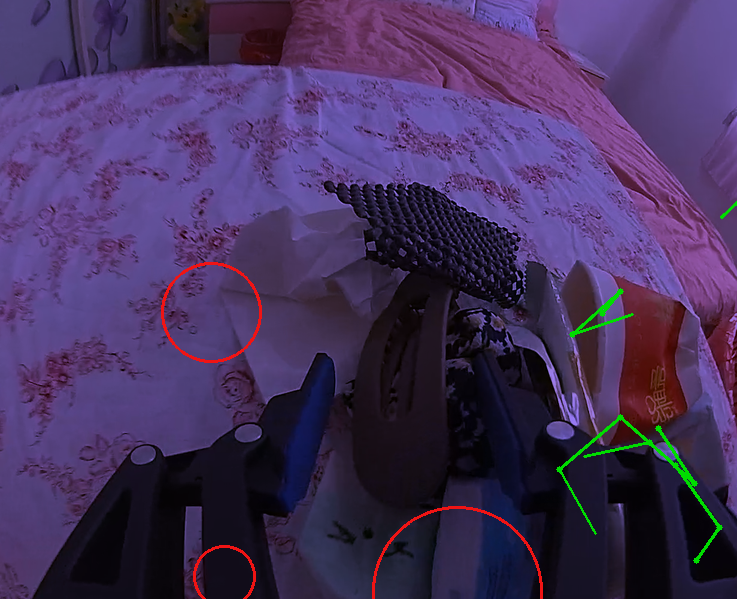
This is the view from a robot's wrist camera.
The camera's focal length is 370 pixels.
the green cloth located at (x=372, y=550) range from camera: 10.1 cm
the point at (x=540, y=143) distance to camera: 30.5 cm
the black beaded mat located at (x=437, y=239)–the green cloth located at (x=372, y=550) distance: 11.9 cm
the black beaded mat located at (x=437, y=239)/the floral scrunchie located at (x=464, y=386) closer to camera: The floral scrunchie
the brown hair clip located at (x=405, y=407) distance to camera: 10.8 cm
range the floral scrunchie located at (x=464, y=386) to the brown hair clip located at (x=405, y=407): 1.9 cm
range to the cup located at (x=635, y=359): 13.1 cm
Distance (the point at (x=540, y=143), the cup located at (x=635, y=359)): 25.3 cm
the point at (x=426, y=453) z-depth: 9.5 cm
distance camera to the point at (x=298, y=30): 101.9 cm
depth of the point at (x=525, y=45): 141.3 cm
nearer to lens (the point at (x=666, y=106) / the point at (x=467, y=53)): The point at (x=467, y=53)
